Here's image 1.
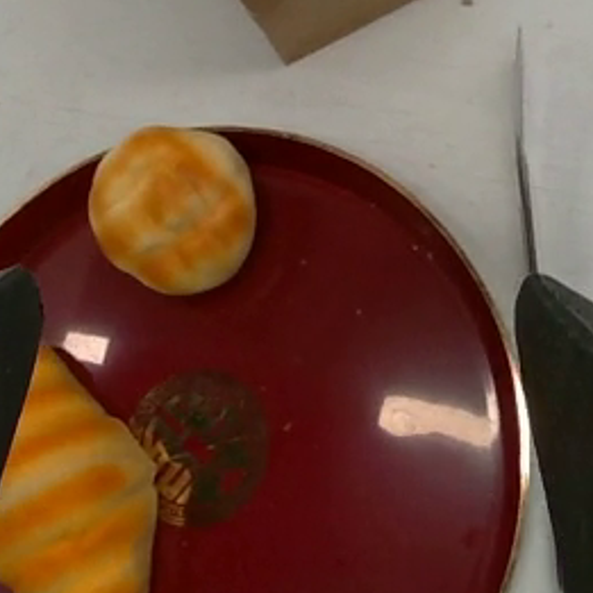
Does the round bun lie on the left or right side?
left
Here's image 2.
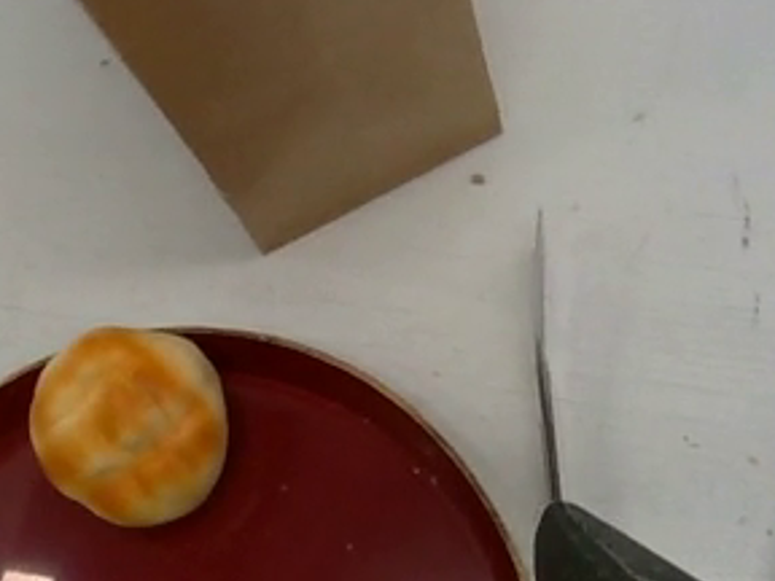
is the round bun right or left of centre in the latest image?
left
